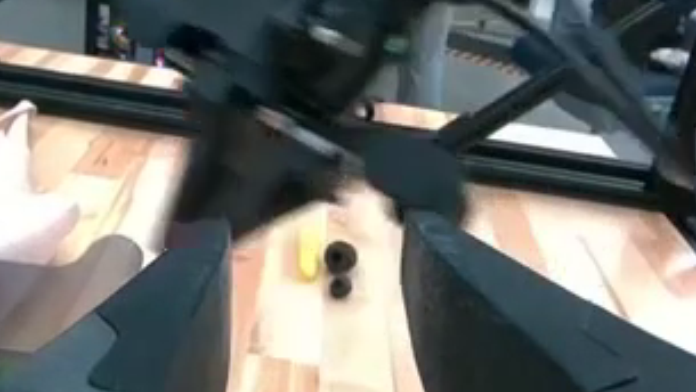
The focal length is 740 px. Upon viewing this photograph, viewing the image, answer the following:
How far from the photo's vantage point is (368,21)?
296 mm

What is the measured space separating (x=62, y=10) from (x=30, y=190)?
355.8 cm

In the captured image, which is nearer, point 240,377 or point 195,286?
point 195,286

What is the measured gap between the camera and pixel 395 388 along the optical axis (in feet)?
1.479

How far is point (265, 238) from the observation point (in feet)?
1.872

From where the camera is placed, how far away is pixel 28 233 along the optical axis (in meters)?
0.425

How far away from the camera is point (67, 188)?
1.887 feet

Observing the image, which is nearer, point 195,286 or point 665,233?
point 195,286

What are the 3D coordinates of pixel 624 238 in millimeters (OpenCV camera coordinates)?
(236, 34, 685)

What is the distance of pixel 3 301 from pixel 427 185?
0.256 meters

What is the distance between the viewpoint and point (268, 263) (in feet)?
1.772

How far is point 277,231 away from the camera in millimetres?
581

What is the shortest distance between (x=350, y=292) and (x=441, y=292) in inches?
17.21

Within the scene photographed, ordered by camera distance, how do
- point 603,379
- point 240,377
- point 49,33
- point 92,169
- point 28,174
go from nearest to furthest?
point 603,379 → point 240,377 → point 28,174 → point 92,169 → point 49,33

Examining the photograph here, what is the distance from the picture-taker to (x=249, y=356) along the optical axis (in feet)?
1.472

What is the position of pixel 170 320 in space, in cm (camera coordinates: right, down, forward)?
(-1.7, 1.2, 7.2)

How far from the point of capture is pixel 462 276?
8.7 cm

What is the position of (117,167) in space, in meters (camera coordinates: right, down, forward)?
(-0.200, -0.024, 0.622)

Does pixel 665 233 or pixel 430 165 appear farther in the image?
pixel 665 233

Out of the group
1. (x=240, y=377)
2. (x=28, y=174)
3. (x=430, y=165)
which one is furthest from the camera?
(x=28, y=174)

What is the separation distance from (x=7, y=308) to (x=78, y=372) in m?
0.381

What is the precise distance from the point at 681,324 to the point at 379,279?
0.218 m
